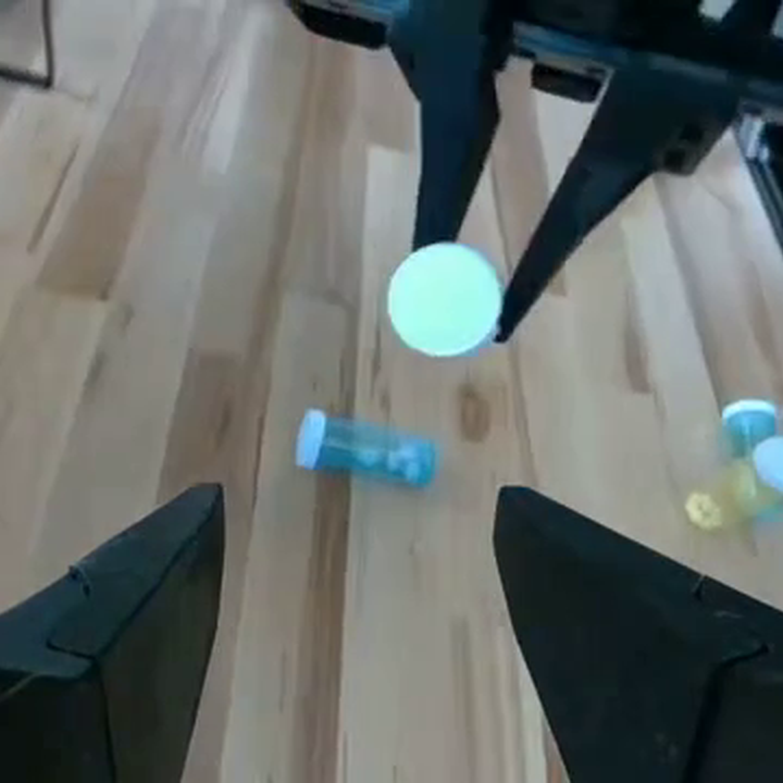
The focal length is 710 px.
the cap est. width (meters)	0.027
the blue bottle est. width (meters)	0.025
longest side of the blue bottle (meters)	0.069
farther from viewpoint the cap vs the blue bottle	blue bottle
the blue bottle located at column 366, row 453–the cap located at column 446, row 303 distance (meters)	0.165
